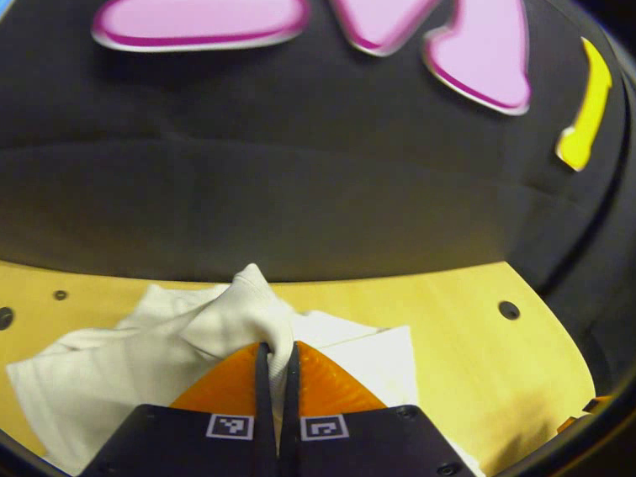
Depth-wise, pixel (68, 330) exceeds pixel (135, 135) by 0.071 m.
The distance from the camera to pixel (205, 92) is 0.128 m.
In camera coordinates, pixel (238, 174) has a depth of 0.184 m.
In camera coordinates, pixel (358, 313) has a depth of 0.335 m.
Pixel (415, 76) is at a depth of 0.143 m.
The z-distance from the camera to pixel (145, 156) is 0.152 m.
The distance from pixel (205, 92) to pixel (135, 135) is 0.060 m.
